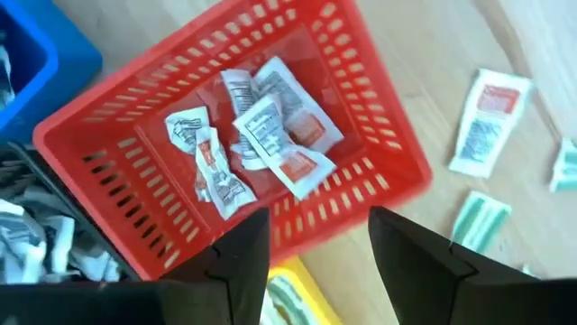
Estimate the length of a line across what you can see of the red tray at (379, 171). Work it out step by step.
Physical size ≈ 15.1 cm
Opposite edges: (87, 211), (383, 66)
Size in the image = √((383 − 87)² + (211 − 66)²) = 330 px
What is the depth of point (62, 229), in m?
0.171
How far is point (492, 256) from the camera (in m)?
0.204
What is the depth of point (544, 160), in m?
0.184
